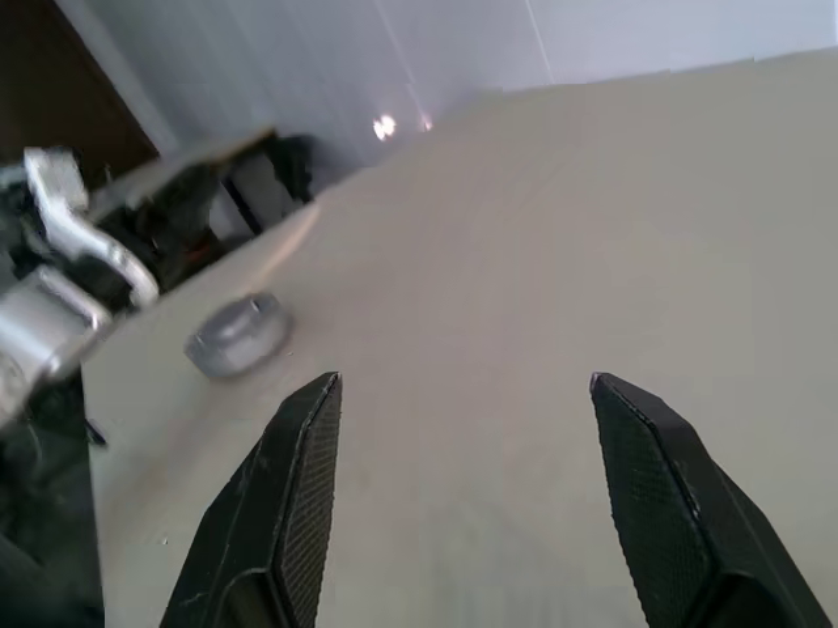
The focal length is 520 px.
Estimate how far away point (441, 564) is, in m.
0.227
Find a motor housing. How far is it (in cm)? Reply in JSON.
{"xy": [237, 336], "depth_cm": 45.6}
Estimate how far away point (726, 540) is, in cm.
6.4
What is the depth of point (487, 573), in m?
0.215
